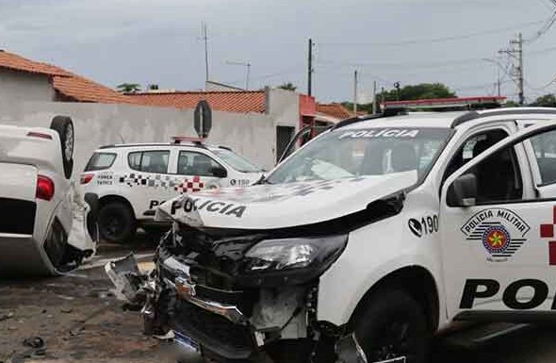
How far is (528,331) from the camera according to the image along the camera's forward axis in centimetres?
652

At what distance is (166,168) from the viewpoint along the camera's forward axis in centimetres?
1298

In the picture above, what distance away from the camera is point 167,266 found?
4.70 meters

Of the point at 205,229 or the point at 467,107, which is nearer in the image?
the point at 205,229

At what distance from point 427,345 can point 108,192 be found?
9.20 meters

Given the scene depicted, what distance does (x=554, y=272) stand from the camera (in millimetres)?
4946

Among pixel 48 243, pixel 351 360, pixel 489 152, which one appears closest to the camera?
pixel 351 360

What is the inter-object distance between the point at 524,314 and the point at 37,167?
225 inches

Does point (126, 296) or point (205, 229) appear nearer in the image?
point (205, 229)

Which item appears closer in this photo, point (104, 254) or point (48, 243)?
point (48, 243)

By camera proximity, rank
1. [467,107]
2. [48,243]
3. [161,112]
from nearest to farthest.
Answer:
[467,107] < [48,243] < [161,112]

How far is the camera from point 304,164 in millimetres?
5855

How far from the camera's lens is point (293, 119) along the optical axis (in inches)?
1122

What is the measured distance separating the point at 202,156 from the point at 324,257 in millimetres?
9215

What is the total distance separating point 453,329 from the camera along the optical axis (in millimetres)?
5216

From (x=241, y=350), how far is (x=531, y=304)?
2149 mm

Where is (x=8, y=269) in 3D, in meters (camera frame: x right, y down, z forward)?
(-3.35, 1.09, 9.01)

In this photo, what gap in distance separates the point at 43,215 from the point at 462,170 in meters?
5.27

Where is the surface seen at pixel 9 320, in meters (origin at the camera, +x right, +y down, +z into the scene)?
(-2.68, 1.39, 7.22)

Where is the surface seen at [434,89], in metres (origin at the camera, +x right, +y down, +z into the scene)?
(14.65, -8.61, 68.23)

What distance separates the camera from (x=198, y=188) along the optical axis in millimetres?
12843

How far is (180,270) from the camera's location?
454 centimetres

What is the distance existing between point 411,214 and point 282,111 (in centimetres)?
2294
